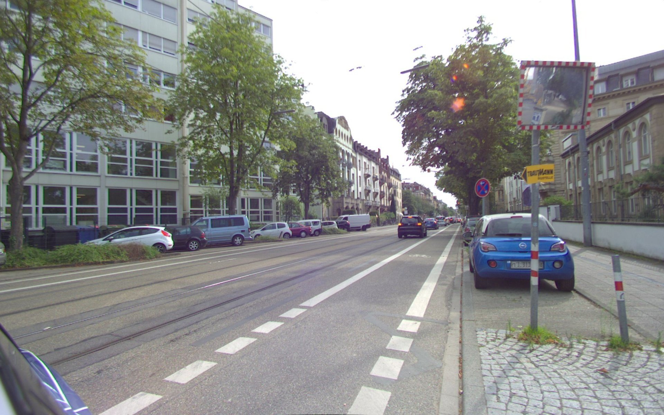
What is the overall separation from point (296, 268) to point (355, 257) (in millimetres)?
4001

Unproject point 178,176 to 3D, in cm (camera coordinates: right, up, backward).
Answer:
(-1232, 238, -2874)

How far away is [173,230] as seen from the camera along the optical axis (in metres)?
28.2

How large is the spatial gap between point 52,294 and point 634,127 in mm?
32188

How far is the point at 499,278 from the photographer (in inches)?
253

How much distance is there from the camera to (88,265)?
1317cm

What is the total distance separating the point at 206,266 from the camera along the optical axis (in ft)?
48.6

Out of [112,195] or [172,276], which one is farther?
[112,195]

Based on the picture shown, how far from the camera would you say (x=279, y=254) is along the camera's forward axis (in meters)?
19.6

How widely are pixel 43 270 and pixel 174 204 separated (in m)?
17.3

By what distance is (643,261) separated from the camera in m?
10.1

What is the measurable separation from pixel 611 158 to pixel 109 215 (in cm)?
3908

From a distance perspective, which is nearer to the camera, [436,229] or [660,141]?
[660,141]

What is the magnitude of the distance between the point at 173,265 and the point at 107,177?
45.7ft

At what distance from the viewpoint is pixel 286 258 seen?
1650cm

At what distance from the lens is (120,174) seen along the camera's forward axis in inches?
1174

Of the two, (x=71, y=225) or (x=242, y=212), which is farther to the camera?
(x=242, y=212)

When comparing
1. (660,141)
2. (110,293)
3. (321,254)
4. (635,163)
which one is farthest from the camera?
(635,163)

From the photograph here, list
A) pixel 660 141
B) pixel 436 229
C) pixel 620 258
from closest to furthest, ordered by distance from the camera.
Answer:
pixel 620 258 → pixel 660 141 → pixel 436 229

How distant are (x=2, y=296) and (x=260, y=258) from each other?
31.8 ft

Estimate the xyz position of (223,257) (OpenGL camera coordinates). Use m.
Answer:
(-5.64, -2.75, -18.89)

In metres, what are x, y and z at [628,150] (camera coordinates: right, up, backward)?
(21.61, 3.86, -24.73)

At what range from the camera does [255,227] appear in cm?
3986
